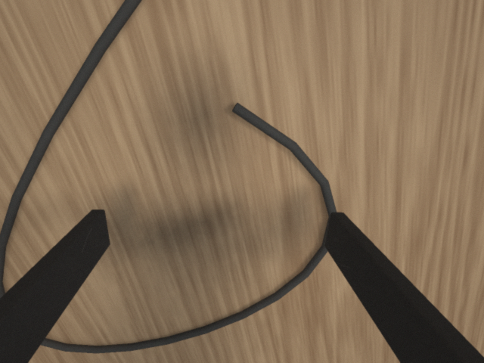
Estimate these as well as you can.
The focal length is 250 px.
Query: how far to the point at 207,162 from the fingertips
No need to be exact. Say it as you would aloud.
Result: two inches
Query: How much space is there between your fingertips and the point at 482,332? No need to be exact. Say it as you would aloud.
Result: nine inches
